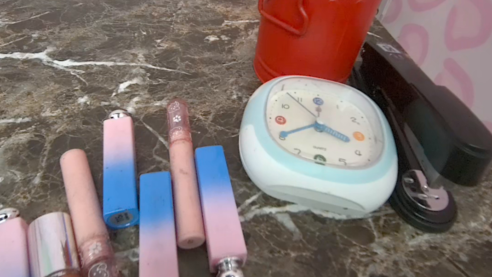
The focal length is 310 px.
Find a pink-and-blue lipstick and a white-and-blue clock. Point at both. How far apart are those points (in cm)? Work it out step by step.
Pink-and-blue lipstick: pixel (157, 240), depth ≈ 16.8 cm
White-and-blue clock: pixel (318, 145), depth ≈ 19.8 cm
Gap in the image plane ≈ 10.7 cm
Depth gap = 19.8 − 16.8 = 3.0 cm
Distance = √(gap in the image plane² + depth gap²) = √(10.7² + 3.0²) = 11.1 cm
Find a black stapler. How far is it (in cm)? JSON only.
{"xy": [432, 126], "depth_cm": 19.0}
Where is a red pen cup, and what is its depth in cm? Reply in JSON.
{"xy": [317, 21], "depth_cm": 22.5}
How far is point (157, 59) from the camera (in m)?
0.309
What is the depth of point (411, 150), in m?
0.218
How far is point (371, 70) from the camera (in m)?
0.268
